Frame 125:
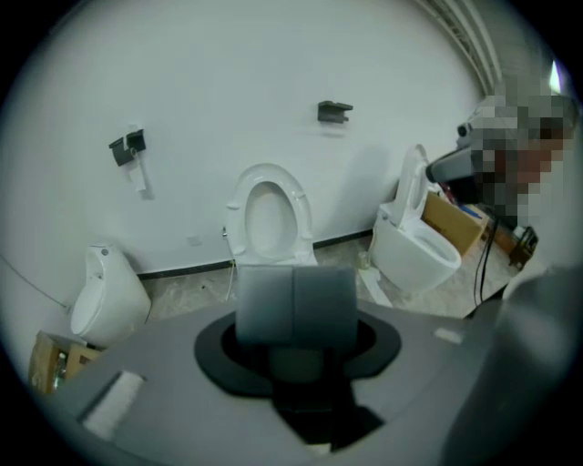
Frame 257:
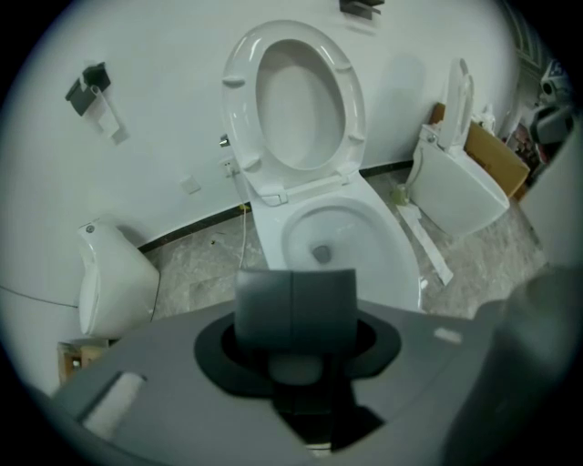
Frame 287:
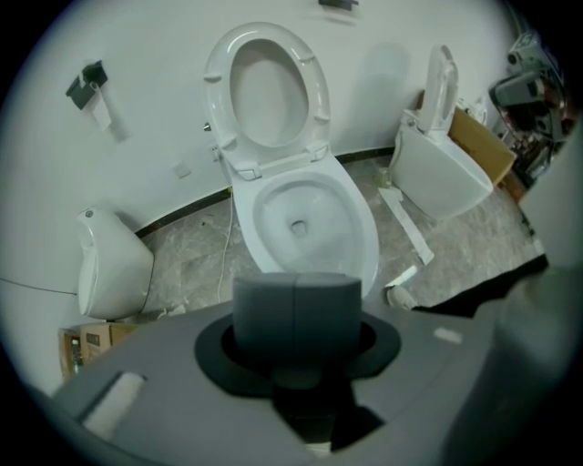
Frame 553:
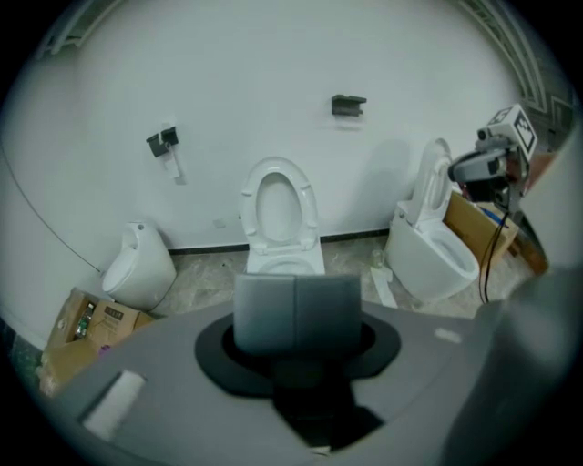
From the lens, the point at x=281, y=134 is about 68cm away.
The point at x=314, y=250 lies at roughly 68cm from the camera.
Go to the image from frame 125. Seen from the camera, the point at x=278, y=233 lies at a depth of 60cm.
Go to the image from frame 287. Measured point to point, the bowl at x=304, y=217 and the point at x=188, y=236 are 81cm apart.
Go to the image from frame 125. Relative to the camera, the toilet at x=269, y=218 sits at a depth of 56cm.
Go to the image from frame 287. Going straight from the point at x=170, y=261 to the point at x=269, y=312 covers 107cm.
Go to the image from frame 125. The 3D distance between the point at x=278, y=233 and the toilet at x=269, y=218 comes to 8cm.
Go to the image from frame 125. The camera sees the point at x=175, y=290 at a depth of 85cm.
